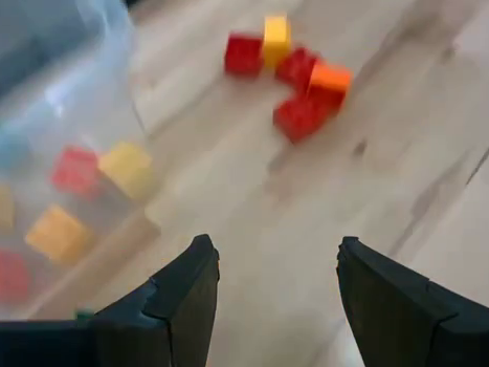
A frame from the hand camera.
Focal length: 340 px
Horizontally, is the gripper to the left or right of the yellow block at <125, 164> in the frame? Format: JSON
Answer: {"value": "right"}
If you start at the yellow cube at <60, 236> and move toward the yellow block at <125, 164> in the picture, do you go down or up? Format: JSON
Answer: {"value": "up"}
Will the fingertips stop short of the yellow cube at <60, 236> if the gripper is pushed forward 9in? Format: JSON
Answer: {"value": false}
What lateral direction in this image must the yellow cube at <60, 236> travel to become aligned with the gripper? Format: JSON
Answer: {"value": "right"}
